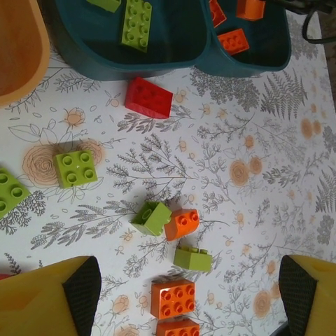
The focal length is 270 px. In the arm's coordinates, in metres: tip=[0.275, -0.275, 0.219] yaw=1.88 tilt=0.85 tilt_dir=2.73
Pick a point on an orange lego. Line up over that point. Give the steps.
Orange lego: pixel (176, 299)
Going straight down, the gripper lands at: (57, 232)
Error right in the picture ≈ 0.122 m
Error up in the picture ≈ -0.080 m
Picture right, in the arm's axes = (cos(yaw), sin(yaw)) = (cos(1.88), sin(1.88)) = (-0.304, 0.953)
Picture up, in the arm's axes = (-sin(yaw), cos(yaw)) = (-0.953, -0.304)
Move = error right × picture right + error up × picture up = 0.122 × (-0.304, 0.953) + (-0.080) × (-0.953, -0.304) = (0.039, 0.141) m
Goal = tip + move = (0.275, -0.275) + (0.039, 0.141) = (0.314, -0.134) m
Length of the move = √(0.039² + 0.141²) = 0.146 m
Lined up before the move (within 0.02 m)? 0.146 ≥ 0.02, so no
